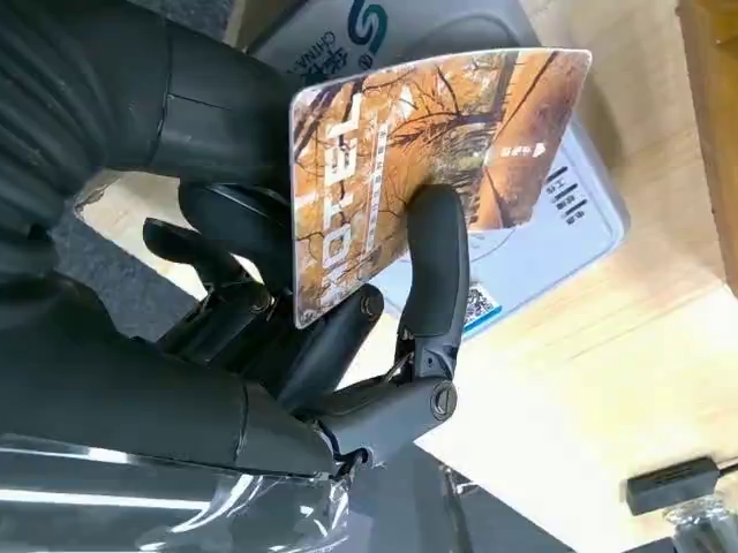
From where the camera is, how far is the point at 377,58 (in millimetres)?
165

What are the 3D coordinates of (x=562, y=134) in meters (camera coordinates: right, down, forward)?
(0.065, -0.048, 0.164)

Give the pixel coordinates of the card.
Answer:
[424, 151]

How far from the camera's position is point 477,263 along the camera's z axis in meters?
0.211

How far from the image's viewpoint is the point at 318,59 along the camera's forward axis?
16.5 centimetres

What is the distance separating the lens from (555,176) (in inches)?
7.27

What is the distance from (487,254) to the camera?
20.8cm

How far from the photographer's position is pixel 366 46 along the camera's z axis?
0.163 metres

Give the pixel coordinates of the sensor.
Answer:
[550,242]

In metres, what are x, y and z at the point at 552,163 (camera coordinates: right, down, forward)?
(0.068, -0.042, 0.180)

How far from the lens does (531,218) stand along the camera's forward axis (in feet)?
0.639

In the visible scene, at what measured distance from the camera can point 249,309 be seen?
148mm
